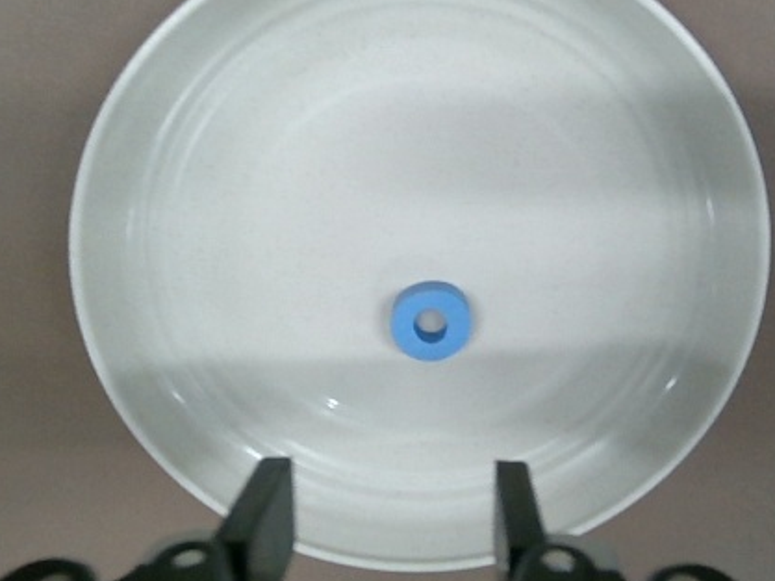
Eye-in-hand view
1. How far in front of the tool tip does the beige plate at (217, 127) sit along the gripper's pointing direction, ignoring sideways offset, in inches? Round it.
2 inches
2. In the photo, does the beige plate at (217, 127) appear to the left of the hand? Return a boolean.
true
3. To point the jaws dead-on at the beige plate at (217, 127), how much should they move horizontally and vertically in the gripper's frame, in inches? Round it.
2 inches left and 3 inches up
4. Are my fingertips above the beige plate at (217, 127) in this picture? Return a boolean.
false
